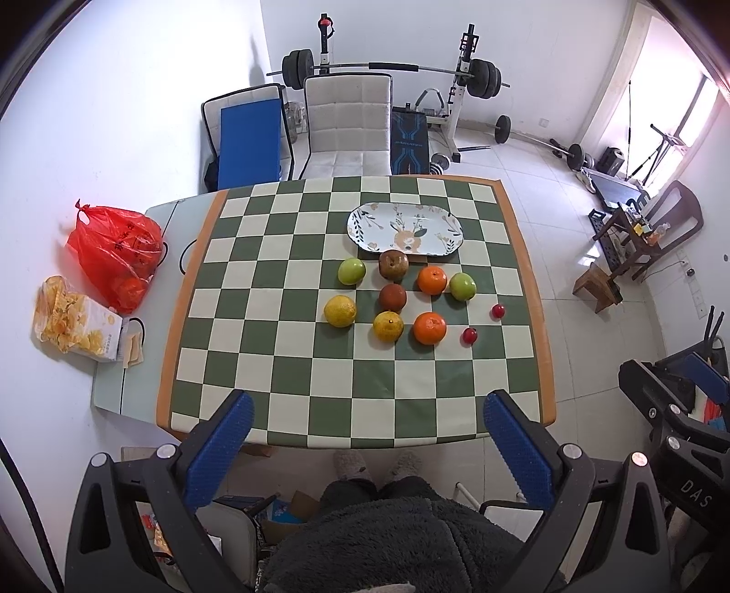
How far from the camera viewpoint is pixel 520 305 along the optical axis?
59.0 centimetres

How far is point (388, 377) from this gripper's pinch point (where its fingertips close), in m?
0.41

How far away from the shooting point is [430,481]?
3.390 ft

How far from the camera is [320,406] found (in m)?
0.51

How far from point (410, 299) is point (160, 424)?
0.64 metres

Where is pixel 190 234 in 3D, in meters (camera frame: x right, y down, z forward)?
(-0.514, -0.216, 0.675)

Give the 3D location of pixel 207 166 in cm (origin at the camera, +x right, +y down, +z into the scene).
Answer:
(-80.1, -71.8, 110.8)

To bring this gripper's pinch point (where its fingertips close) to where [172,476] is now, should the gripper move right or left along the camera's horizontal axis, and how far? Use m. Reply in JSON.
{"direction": "left", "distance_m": 0.059}

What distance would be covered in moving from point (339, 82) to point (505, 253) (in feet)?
3.38

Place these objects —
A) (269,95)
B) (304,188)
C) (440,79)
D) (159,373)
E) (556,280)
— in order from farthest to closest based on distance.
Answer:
1. (440,79)
2. (556,280)
3. (269,95)
4. (304,188)
5. (159,373)

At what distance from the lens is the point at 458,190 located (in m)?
0.74

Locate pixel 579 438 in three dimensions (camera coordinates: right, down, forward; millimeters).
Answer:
(1152, 699, 1078)

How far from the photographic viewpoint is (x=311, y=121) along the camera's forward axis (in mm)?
1102

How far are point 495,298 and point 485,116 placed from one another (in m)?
2.38

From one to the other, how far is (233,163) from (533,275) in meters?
1.25

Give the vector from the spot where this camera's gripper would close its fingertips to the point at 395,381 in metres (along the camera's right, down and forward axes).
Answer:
(0.055, 0.103, 0.396)

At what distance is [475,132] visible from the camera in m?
2.11

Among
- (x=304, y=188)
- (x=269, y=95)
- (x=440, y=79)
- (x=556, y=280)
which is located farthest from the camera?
(x=440, y=79)

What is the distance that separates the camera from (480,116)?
198.8cm

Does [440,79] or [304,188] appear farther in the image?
[440,79]

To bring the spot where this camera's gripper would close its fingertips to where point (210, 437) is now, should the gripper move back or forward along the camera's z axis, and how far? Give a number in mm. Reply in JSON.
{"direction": "back", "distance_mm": 51}

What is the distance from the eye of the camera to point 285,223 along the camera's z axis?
0.68 m

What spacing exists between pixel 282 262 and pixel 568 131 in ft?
10.08

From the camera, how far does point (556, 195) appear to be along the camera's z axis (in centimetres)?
179.6

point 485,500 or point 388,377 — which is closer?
point 388,377

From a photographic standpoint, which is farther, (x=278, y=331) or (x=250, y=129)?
(x=250, y=129)

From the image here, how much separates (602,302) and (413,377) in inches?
63.93
